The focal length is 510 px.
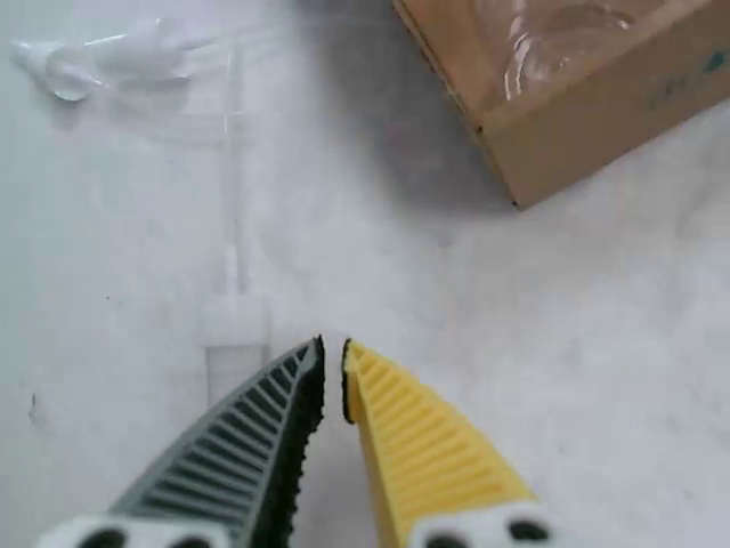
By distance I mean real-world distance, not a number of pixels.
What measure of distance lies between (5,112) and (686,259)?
36.5 cm

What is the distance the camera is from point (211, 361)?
0.202 meters

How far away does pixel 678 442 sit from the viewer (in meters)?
0.128

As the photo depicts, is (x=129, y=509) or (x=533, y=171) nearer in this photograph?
(x=129, y=509)

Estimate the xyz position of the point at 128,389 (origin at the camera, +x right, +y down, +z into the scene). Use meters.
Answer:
(-0.100, 0.048, 0.219)

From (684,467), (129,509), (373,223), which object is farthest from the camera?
(373,223)

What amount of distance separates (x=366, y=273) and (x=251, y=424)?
0.085 m

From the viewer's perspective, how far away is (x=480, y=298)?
0.157 meters

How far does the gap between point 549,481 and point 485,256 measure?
0.066 m

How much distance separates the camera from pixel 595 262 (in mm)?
144

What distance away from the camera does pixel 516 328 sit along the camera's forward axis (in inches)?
5.92

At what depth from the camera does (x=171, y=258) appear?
8.75 inches

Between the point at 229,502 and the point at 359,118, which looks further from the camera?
the point at 359,118

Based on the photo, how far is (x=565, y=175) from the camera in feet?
0.467

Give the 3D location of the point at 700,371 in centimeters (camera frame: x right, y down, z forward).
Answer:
(8.4, 2.3, 12.9)

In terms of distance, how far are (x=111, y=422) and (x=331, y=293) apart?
0.386 ft

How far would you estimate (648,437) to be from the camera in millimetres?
131

